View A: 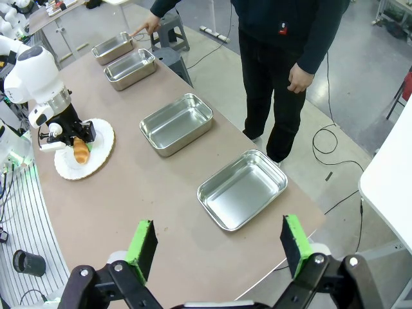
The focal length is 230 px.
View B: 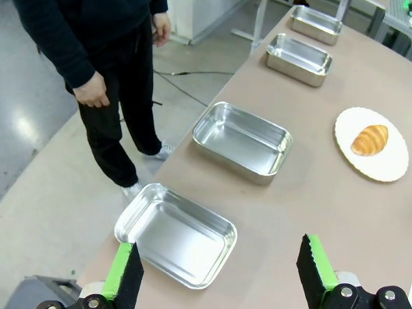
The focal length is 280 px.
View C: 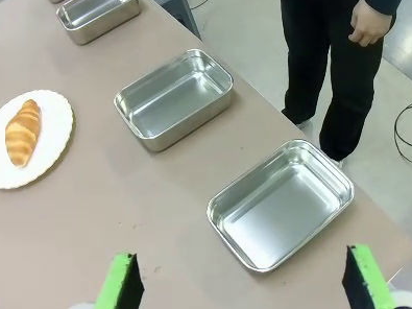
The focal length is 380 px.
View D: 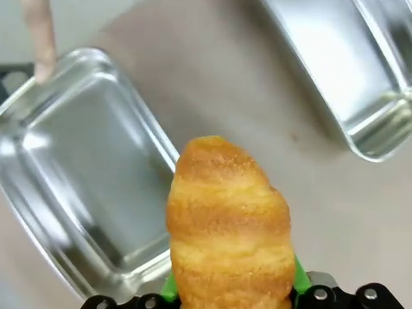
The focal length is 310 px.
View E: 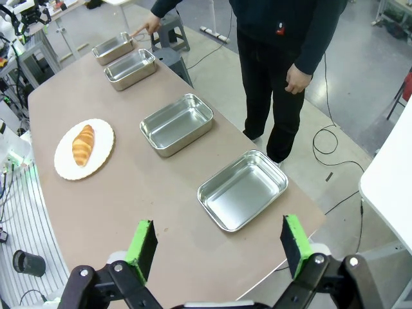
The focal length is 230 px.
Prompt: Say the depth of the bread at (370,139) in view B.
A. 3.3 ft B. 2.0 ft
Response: B.

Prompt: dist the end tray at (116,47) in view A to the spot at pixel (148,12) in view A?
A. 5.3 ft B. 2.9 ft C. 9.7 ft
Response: C.

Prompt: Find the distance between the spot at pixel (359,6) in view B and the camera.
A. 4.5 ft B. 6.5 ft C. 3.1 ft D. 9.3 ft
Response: D.

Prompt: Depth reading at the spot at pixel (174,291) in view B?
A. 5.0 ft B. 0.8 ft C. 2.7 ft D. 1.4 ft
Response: D.

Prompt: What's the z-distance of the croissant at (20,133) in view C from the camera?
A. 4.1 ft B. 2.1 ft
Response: B.

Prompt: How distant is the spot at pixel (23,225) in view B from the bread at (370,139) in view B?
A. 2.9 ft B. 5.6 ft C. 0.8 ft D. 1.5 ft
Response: B.

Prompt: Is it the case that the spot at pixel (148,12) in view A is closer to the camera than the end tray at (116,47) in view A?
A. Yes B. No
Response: B.

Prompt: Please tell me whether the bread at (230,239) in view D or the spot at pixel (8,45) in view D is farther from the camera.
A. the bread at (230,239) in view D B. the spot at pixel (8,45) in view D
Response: B.

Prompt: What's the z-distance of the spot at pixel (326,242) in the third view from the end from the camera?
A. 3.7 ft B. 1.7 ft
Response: B.

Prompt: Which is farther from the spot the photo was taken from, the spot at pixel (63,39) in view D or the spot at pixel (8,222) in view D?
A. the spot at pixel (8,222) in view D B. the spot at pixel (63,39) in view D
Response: B.

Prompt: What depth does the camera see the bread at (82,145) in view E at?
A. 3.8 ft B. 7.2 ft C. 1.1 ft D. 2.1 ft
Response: D.

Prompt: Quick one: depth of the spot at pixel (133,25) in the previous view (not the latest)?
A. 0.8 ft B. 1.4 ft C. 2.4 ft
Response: A.

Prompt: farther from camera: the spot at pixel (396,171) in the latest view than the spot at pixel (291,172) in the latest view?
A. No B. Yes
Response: A.

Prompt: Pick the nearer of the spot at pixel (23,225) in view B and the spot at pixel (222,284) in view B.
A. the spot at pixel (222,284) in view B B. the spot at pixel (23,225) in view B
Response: A.

